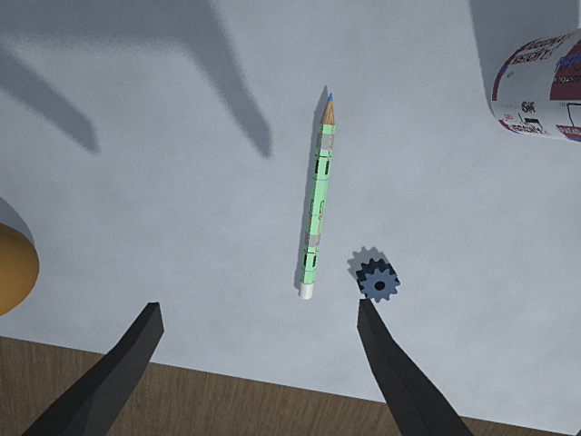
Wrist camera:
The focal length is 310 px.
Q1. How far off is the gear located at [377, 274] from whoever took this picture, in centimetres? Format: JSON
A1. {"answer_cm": 21.8}

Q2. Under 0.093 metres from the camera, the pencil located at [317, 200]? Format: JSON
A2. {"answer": false}

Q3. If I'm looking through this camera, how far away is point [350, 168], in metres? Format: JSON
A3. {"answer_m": 0.207}

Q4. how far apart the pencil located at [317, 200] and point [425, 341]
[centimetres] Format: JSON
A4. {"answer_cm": 15.7}

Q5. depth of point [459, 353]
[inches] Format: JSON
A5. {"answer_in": 10.3}

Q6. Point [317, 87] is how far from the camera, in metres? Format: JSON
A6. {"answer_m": 0.190}

